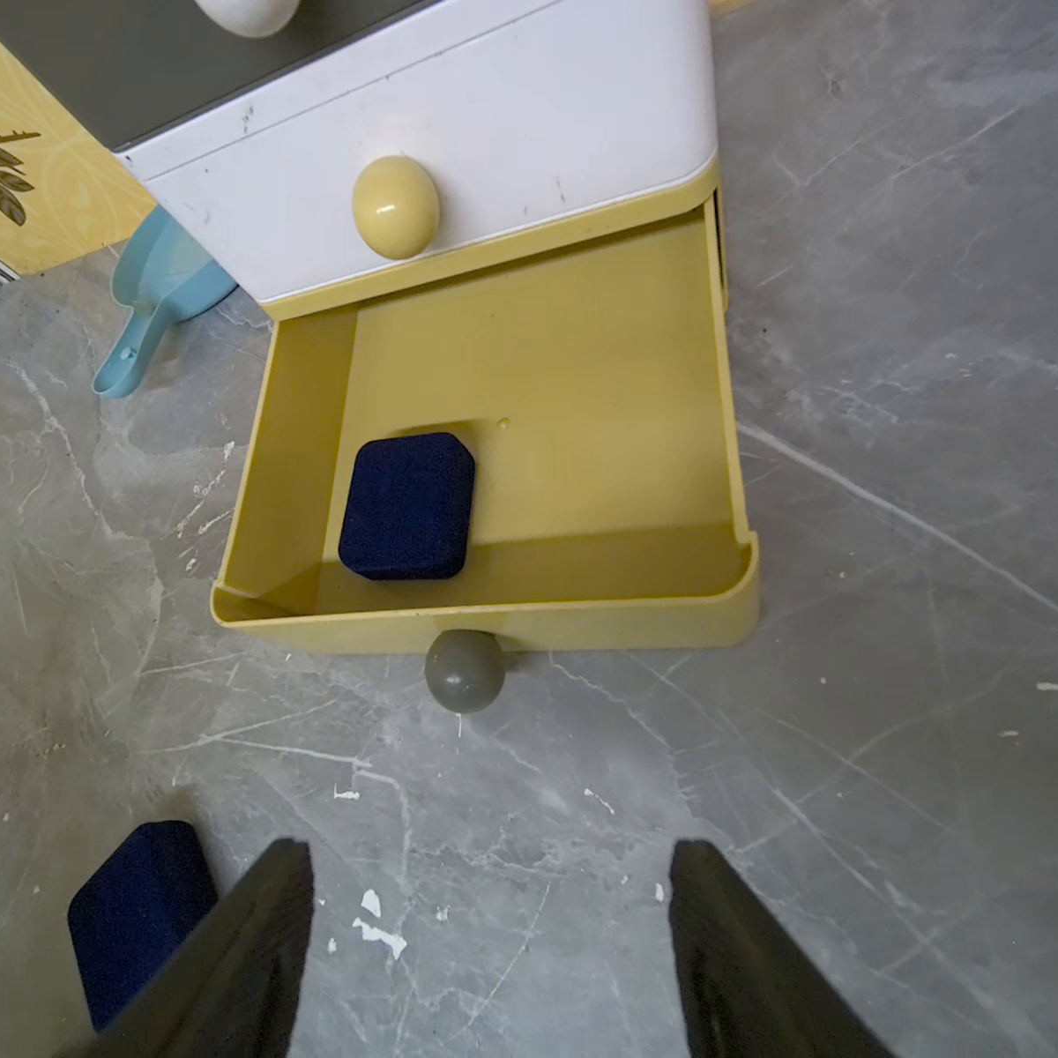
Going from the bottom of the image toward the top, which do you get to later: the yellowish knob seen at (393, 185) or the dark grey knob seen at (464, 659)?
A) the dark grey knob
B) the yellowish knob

B

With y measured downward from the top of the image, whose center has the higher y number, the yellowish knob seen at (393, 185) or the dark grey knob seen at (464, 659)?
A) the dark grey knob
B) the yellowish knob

A

